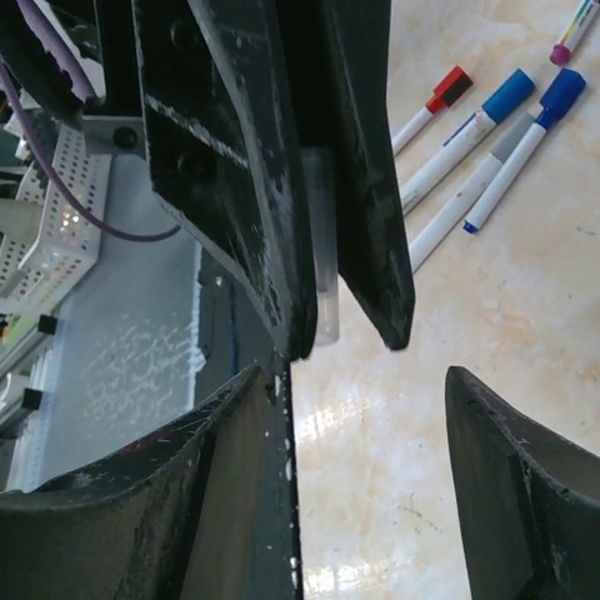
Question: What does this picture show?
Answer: A close-up view past black gripper fingers, with several markers lying on a pale, marbled surface and a clear tube between two dark pieces at the top.

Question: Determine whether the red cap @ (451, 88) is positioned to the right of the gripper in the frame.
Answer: Yes

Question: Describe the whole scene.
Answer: Worn black gripper parts fill the top and the lower corners of the view, with a clear tube between the upper pieces. On the right, markers with white or grey bodies and blue, red and pink ends lie on a beige marbled surface. On the left, past a dark edge, there is a grey surface with a white perforated basket and a purple cable.

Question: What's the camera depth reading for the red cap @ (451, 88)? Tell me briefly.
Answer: Looking through the camera, the red cap @ (451, 88) is about 36.3cm away.

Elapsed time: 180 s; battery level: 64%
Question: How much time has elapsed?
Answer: 180 s

